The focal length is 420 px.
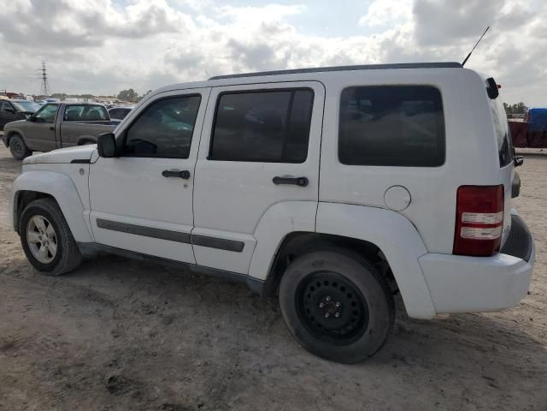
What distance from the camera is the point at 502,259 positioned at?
247 centimetres

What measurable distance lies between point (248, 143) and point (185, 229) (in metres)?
0.88

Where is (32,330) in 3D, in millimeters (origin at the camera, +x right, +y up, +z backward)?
(-1897, -980, -3314)

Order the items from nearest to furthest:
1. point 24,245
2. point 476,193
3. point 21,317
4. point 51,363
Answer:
point 476,193
point 51,363
point 21,317
point 24,245

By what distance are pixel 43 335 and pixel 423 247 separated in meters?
2.87

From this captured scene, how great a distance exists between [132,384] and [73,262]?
2033mm

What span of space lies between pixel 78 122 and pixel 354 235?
10.3 metres

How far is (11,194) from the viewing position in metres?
4.46

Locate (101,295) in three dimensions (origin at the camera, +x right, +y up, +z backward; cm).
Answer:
(-162, -85, -395)

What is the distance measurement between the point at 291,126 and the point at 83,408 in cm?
219

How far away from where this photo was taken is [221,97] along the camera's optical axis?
10.7 feet

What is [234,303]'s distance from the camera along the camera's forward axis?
3.84 metres

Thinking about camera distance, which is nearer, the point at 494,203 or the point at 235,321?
the point at 494,203

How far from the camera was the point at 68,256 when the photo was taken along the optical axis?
4203 millimetres

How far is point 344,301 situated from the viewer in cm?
286

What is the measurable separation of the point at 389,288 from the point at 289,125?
1290mm

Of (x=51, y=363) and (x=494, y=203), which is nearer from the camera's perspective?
(x=494, y=203)

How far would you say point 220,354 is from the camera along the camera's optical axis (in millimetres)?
3053

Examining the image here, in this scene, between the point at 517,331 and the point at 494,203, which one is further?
the point at 517,331

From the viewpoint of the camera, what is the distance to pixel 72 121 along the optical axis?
36.6 feet

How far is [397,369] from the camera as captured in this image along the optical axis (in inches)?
114

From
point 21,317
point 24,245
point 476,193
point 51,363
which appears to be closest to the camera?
point 476,193

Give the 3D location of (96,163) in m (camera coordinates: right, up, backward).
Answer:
(-1.61, 0.38, -3.81)
